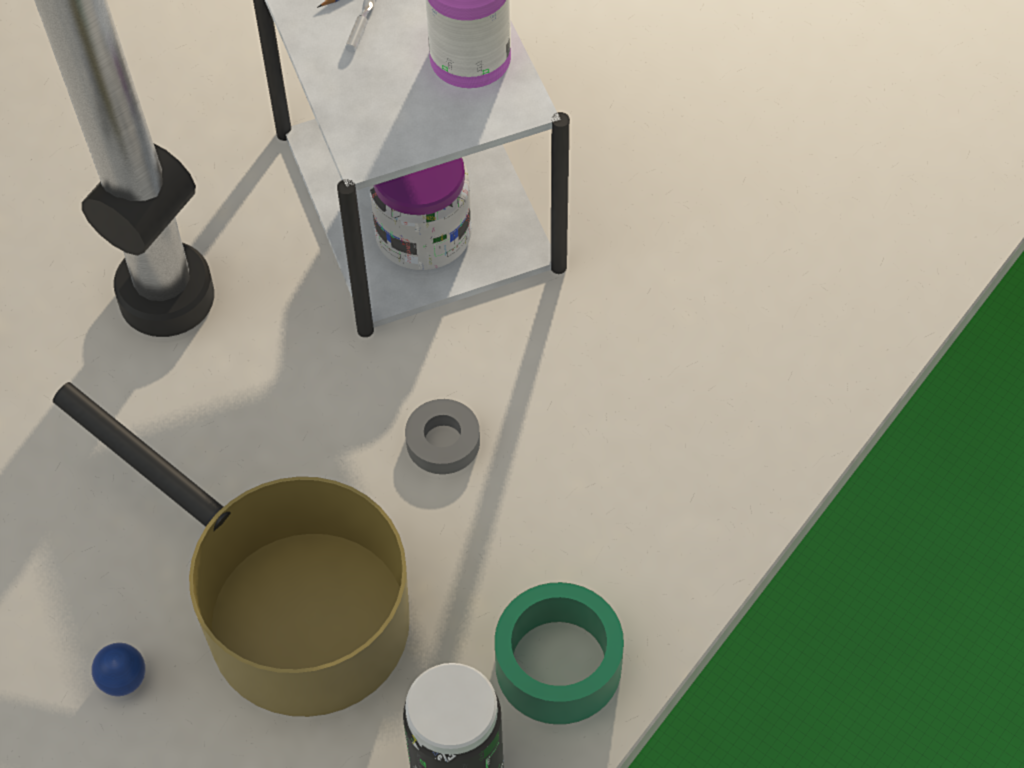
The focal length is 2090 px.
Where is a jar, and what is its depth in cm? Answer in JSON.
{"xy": [453, 720], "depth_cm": 151.7}
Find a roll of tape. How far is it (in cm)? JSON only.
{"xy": [442, 455], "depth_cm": 177.4}
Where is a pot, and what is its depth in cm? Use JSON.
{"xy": [283, 579], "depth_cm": 173.3}
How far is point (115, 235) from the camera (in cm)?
174.4
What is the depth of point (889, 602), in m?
2.462
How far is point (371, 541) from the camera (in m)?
1.728
